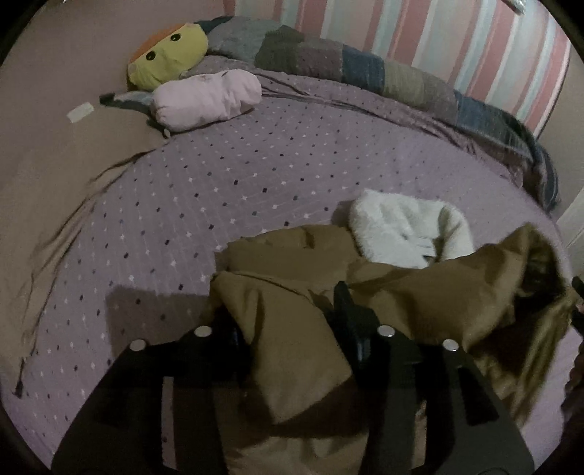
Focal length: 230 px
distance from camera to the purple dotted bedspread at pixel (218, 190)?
354 millimeters

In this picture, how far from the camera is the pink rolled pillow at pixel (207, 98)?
428 millimeters

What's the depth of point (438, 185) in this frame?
476 millimeters

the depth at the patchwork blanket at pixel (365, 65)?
599 millimeters

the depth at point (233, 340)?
75 millimeters

